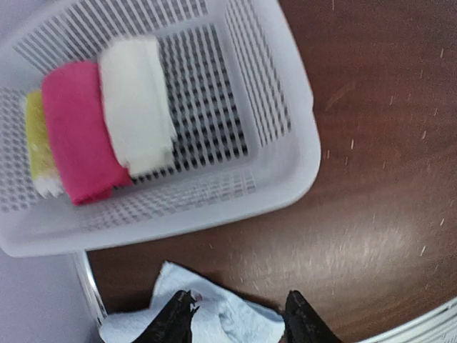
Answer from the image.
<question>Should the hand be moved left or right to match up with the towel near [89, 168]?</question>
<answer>Easy: left.</answer>
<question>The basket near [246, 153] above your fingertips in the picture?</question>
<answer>Yes.</answer>
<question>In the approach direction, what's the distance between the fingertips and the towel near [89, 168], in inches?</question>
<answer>About 4.7 in.</answer>
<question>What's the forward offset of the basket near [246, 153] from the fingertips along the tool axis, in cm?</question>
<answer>The basket near [246, 153] is 18.5 cm ahead.</answer>
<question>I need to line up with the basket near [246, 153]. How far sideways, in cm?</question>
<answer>Something like 1.0 cm to the right.</answer>
